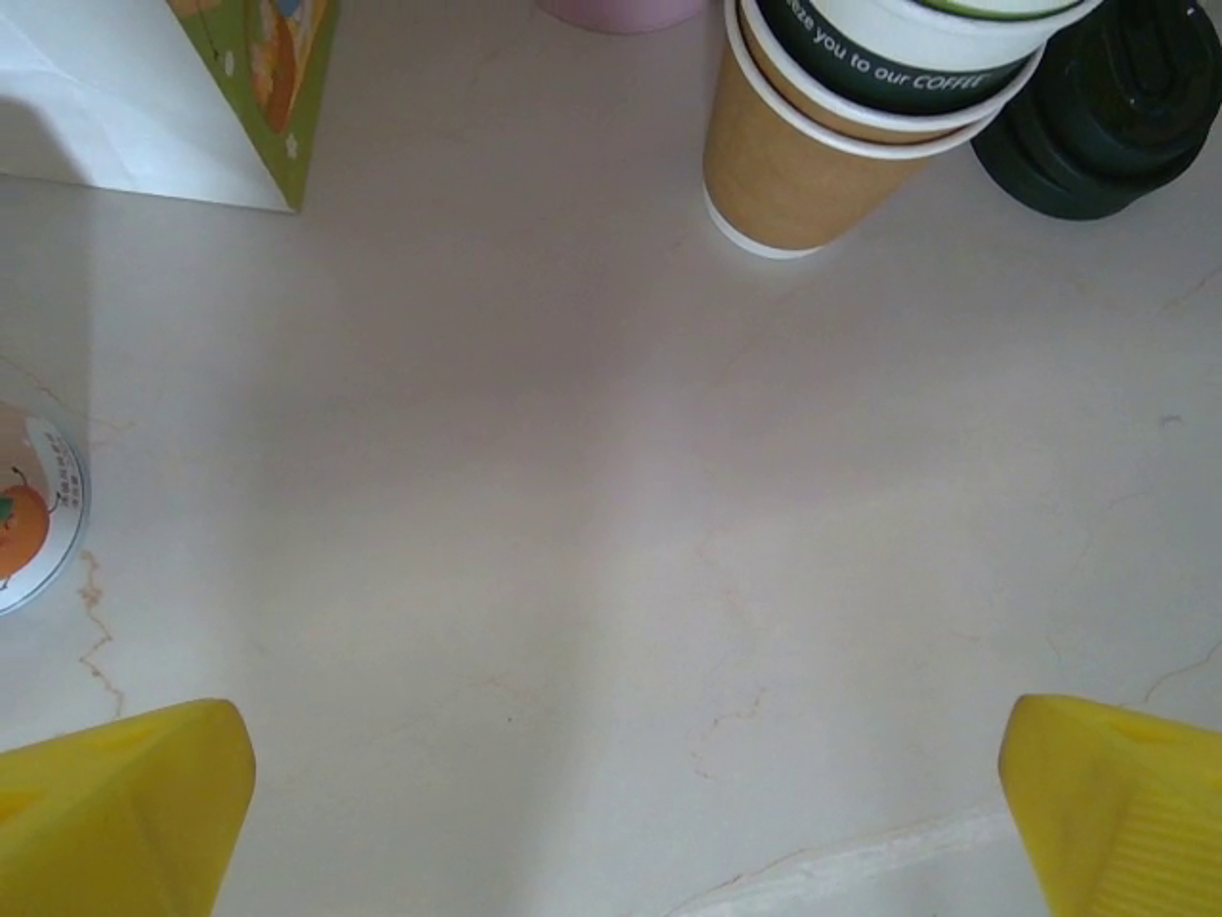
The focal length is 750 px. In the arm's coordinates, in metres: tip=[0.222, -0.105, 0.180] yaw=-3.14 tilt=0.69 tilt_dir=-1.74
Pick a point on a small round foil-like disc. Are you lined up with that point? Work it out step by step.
Small round foil-like disc: at (29, 516)
Going straight down, the gripper lands at: (556, 673)
Error right in the picture ≈ -0.158 m
Error up in the picture ≈ 0.048 m
Picture right, in the arm's axes = (cos(yaw), sin(yaw)) = (cos(-3.14), sin(-3.14)) = (-1.000, -0.002)
Picture up, in the arm's axes = (-sin(yaw), cos(yaw)) = (0.002, -1.000)
Move = error right × picture right + error up × picture up = -0.158 × (-1.000, -0.002) + 0.048 × (0.002, -1.000) = (0.158, -0.048) m
New position = tip + move = (0.222, -0.105) + (0.158, -0.048) = (0.380, -0.153) m
Length of the move = √(0.158² + (-0.048)²) = 0.165 m
Lined up (within 0.02 m)? 0.165 ≥ 0.02, so no
